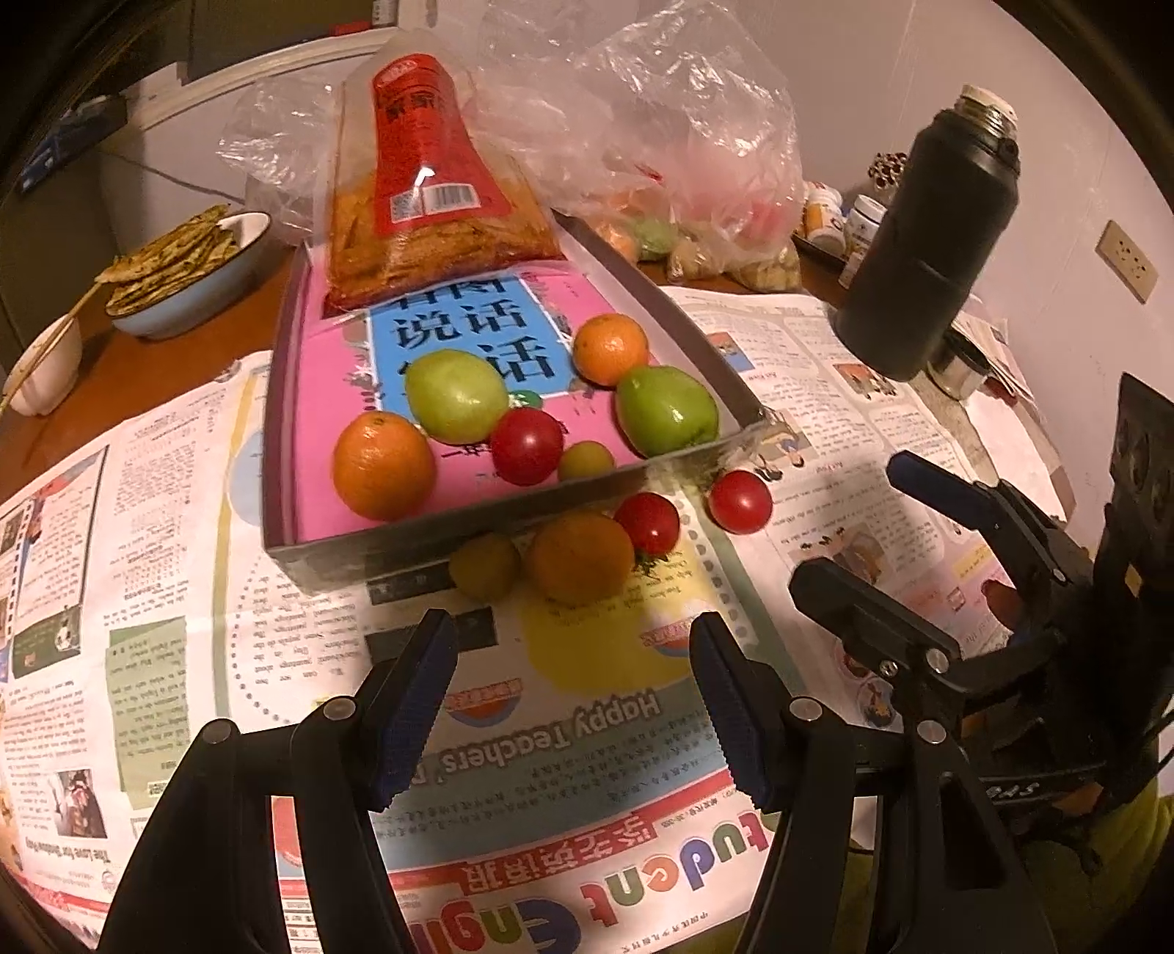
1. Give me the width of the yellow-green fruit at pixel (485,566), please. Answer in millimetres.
About 27 millimetres, judging by the image.
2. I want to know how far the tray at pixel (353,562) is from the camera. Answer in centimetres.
I'd estimate 15.6 centimetres.
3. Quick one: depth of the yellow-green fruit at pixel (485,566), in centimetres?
16.2 centimetres or so.
